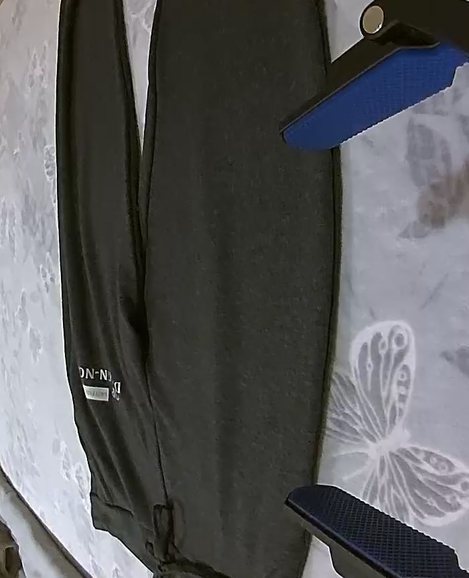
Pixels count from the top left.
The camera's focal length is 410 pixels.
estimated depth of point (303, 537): 253 mm
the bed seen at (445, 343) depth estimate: 192 mm
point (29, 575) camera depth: 759 mm
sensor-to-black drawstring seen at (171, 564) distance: 364 mm
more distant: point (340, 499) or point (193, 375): Point (193, 375)
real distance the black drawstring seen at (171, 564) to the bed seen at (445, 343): 355 mm
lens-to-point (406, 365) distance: 209 mm
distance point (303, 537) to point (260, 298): 172 mm
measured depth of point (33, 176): 576 mm
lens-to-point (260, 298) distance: 277 mm
